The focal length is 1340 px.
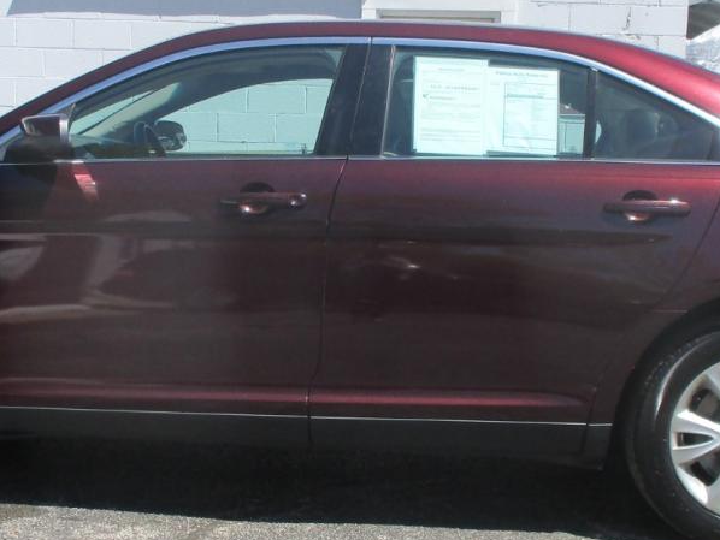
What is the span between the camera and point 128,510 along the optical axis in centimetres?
463

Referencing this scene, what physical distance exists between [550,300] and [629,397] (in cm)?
42

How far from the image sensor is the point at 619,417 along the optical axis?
4.40 m

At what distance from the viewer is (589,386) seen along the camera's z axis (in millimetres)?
4326

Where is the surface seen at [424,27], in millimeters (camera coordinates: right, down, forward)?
(222, -838, 4633)

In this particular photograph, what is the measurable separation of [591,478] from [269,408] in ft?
4.93

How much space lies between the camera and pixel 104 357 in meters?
4.46

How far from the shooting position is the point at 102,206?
4.45 metres

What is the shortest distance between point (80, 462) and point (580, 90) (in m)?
2.40

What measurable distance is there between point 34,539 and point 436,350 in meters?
1.43

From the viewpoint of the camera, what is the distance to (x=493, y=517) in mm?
4667

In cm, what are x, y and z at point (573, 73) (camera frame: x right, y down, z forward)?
(72, -66, 449)

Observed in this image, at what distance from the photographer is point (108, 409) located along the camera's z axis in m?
4.47

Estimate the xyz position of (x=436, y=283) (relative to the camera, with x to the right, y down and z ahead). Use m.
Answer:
(0.25, 0.04, 4.33)

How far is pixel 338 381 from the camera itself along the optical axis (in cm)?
439

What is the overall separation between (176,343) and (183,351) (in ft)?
0.12

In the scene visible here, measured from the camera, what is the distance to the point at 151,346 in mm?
4435

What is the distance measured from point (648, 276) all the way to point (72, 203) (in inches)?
74.8
